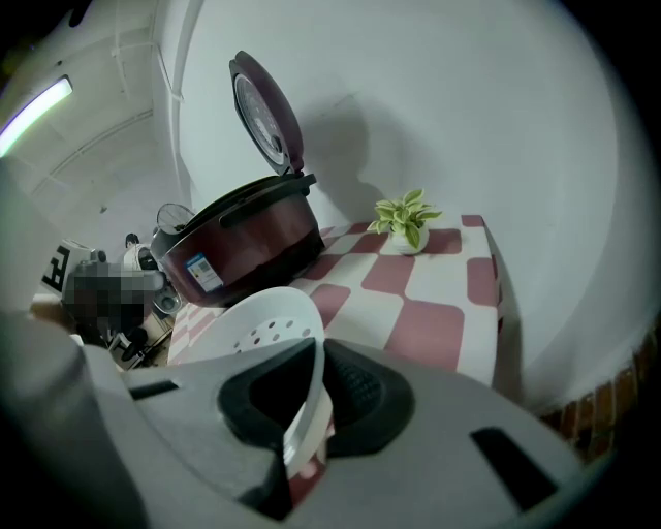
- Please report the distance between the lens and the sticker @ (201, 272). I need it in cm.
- Measured from the camera, the sticker @ (201, 272) is 22.0 centimeters away.
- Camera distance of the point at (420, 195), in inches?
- The range from the camera to the point at (420, 195) is 7.6 inches.
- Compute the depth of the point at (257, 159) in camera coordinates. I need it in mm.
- The range from the camera to the point at (257, 159) is 534 millimeters.
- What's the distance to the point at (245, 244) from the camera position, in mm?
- In this image, the depth of the point at (245, 244) is roughly 230 millimeters.
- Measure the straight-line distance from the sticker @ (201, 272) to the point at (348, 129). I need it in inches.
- The sticker @ (201, 272) and the point at (348, 129) sit about 16.6 inches from each other.
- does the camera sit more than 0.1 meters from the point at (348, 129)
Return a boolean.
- True
